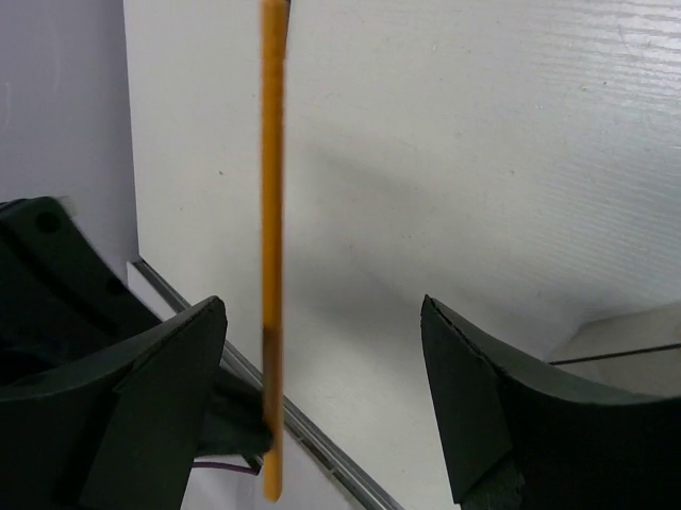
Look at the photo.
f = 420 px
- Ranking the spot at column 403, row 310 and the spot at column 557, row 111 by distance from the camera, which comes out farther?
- the spot at column 403, row 310
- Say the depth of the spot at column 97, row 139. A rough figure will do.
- 62 cm
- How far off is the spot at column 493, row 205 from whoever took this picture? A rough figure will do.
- 24 cm
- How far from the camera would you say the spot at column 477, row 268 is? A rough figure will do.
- 26 cm
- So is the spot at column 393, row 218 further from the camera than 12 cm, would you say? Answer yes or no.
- yes
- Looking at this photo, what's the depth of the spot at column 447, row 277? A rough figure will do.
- 28 cm
